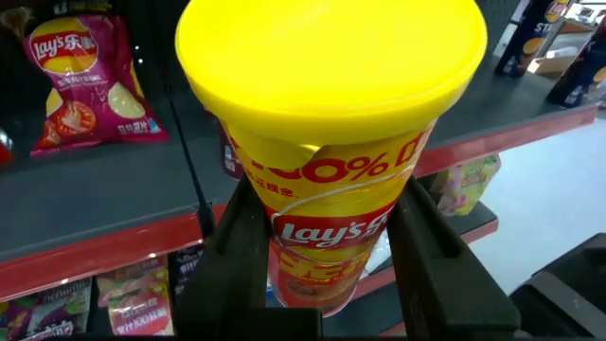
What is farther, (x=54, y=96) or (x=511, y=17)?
(x=511, y=17)

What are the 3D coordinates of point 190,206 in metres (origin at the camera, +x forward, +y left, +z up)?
(0.348, 0.128, -0.035)

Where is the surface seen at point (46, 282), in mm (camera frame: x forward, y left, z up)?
(302, 254, -106)

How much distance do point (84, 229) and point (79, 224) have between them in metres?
0.011

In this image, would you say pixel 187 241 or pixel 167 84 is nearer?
pixel 187 241

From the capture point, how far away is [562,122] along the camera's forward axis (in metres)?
0.636

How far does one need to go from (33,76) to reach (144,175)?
0.253 metres

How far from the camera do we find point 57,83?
376 mm

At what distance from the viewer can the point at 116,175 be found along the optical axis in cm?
38.1

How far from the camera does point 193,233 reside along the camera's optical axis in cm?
34.5

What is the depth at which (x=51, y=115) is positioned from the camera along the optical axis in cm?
39.2

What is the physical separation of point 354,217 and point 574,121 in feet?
2.694

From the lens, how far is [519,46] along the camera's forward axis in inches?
28.03

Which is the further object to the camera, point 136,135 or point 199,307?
point 136,135

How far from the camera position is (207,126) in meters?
0.478

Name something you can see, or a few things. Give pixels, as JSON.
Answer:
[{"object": "held can", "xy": [330, 95]}]

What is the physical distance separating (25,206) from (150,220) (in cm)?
14.3

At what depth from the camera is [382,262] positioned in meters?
0.799
